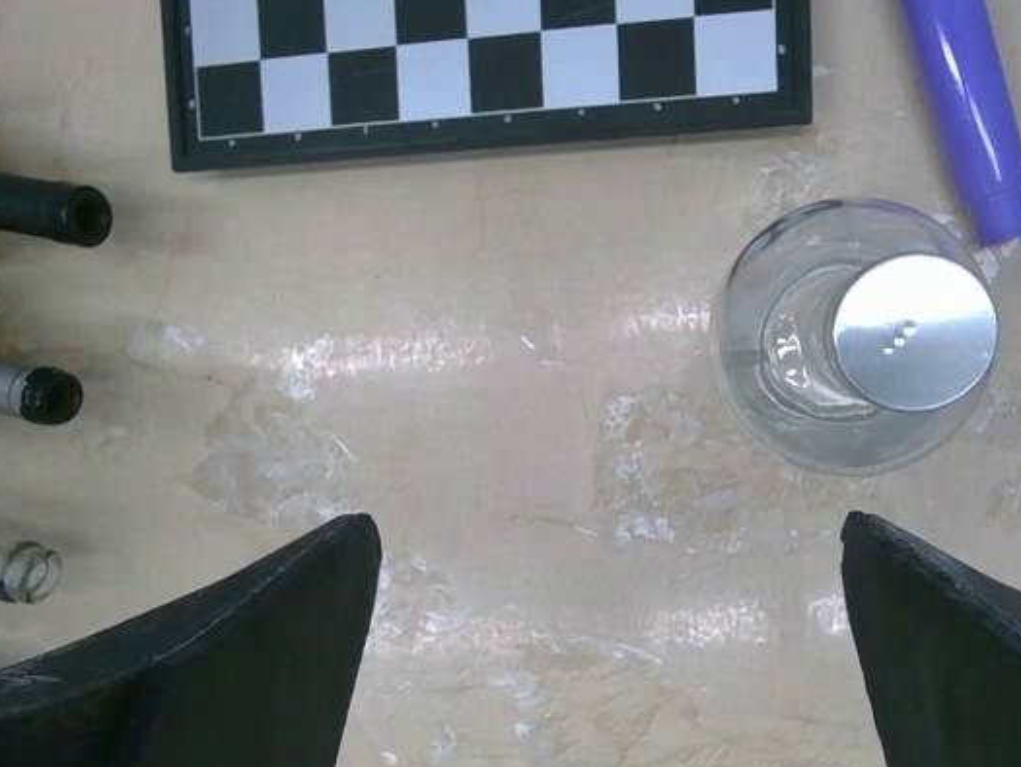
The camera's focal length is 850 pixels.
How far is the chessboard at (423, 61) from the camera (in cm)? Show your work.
Actual size ≈ 31.6 cm
Edges: (168, 61), (809, 61)
Size in the image = 809 - 168 = 641 px
Depth = focal length × actual size / size in the image = 850 × 31.6 / 641 = 41.9 cm
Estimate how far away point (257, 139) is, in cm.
41.8
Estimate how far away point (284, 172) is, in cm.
43.9
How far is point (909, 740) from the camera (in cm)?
11.8
